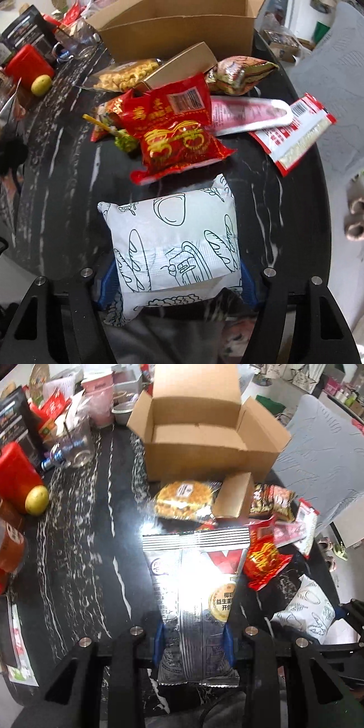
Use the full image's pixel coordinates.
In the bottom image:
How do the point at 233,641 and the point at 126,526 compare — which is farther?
the point at 126,526

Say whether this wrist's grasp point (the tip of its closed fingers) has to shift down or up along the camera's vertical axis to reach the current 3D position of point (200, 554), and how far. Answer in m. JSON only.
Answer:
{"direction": "up", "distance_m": 0.036}

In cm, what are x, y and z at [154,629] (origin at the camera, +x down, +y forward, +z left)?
(4.3, 8.1, 1.5)

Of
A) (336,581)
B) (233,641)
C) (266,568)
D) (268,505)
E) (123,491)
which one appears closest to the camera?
(233,641)

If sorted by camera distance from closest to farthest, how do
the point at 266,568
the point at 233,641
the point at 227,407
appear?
the point at 233,641
the point at 266,568
the point at 227,407

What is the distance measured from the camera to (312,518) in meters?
0.280

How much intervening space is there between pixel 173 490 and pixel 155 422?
282 mm

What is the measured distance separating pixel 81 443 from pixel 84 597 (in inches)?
14.23

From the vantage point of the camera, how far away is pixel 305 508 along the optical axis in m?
0.291

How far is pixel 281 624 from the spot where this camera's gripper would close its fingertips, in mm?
121

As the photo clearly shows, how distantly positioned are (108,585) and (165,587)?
0.174 m

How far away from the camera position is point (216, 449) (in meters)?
0.230

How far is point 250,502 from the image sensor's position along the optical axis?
10.10 inches

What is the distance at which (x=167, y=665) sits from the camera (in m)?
0.094

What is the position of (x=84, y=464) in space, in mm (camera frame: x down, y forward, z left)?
(-189, 320, 228)

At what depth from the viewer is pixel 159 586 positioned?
3.37 inches

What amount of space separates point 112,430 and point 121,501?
0.284 meters

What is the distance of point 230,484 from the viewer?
10.06 inches

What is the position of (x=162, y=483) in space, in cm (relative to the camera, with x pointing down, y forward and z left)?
(-11.4, 29.8, 3.7)

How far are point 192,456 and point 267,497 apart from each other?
0.144 metres

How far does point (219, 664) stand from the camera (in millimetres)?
87

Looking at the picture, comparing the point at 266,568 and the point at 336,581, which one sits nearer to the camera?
the point at 266,568

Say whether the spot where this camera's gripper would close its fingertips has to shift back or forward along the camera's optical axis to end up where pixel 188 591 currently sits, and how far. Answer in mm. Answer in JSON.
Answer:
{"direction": "back", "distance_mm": 44}

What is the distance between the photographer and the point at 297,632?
0.139 m

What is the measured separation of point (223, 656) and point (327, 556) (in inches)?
57.80

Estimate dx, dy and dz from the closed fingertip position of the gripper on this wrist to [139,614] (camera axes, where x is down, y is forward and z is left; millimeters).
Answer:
(51, 84, 65)

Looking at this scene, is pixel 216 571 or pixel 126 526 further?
pixel 126 526
